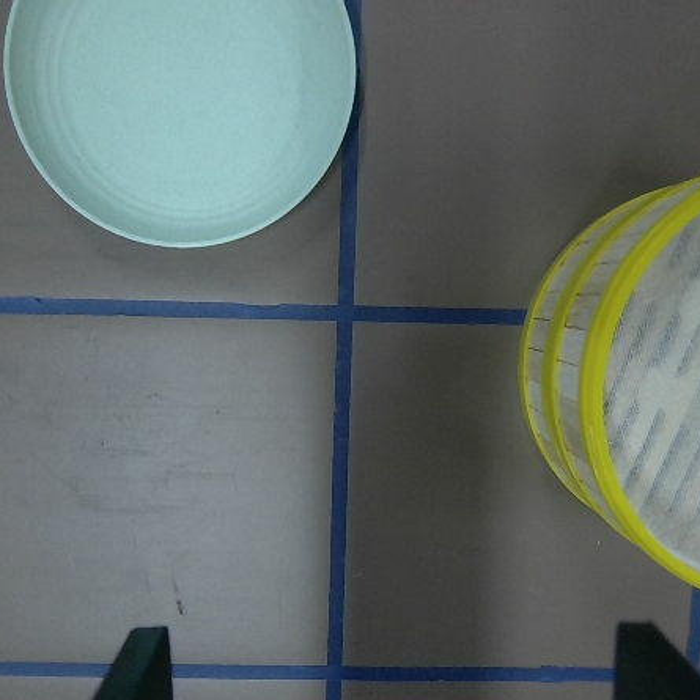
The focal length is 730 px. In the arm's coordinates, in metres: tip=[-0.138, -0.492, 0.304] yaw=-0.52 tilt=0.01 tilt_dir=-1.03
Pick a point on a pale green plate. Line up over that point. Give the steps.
Pale green plate: at (181, 118)
Where the gripper would land: (346, 416)
Offset right in the image ~ -0.097 m
Offset up in the image ~ 0.184 m
Image right, in the arm's axes = (cos(yaw), sin(yaw)) = (cos(-0.52), sin(-0.52)) = (0.868, -0.497)
Image up, in the arm's axes = (-sin(yaw), cos(yaw)) = (0.497, 0.868)
Move = offset right * image right + offset up * image up = -0.097 * (0.868, -0.497) + 0.184 * (0.497, 0.868) = (0.007, 0.208) m
Target = tip + move = (-0.138, -0.492) + (0.007, 0.208) = (-0.131, -0.284) m
Distance to move = sqrt(0.007**2 + 0.208**2) = 0.208 m
Lined up already (within 0.02 m)? 0.208 >= 0.02, so no
